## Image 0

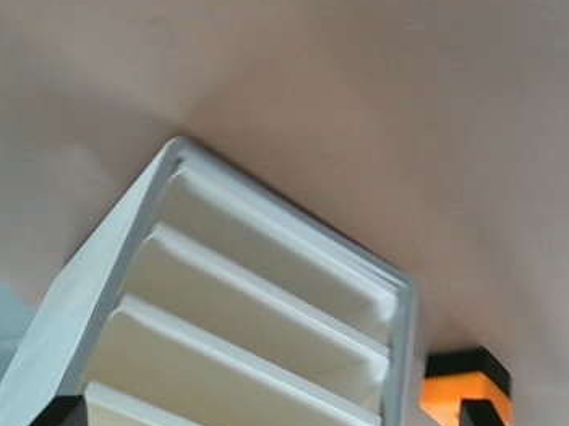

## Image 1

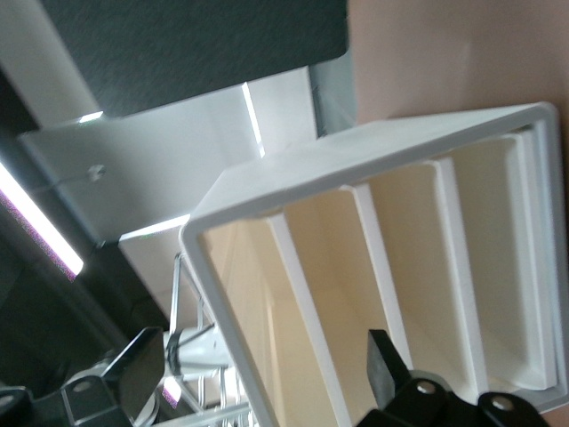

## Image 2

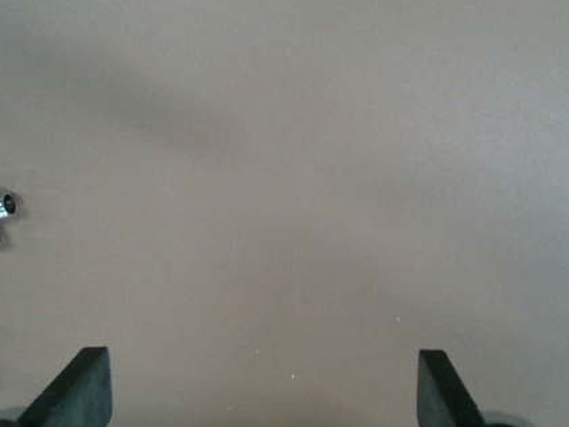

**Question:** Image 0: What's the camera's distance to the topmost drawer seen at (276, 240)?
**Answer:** ~593 mm

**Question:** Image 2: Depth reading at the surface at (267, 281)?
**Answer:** ~401 mm

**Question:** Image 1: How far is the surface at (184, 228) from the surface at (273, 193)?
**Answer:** ~67 mm

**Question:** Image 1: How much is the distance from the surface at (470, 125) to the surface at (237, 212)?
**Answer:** ~183 mm

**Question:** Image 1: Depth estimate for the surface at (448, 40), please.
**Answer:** ~362 mm

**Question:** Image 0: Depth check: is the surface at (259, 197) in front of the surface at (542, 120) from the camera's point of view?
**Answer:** no

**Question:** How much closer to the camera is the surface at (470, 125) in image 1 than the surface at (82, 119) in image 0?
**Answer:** 313 mm

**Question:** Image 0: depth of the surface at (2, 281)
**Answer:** ~868 mm

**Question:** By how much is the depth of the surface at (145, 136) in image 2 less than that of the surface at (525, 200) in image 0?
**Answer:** 132 mm

